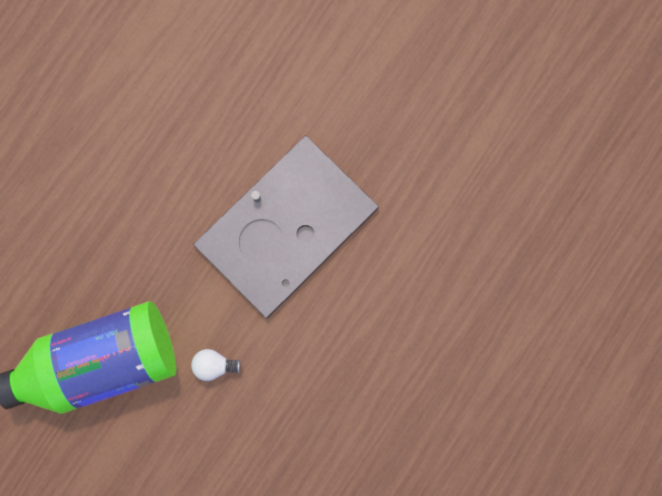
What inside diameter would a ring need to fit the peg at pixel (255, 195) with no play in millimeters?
7

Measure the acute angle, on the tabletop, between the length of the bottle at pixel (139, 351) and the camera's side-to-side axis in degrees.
19

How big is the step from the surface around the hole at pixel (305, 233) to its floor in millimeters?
9

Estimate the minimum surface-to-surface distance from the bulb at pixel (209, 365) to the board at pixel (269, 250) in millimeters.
41

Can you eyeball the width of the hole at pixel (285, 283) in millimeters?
7

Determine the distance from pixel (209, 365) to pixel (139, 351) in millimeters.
63

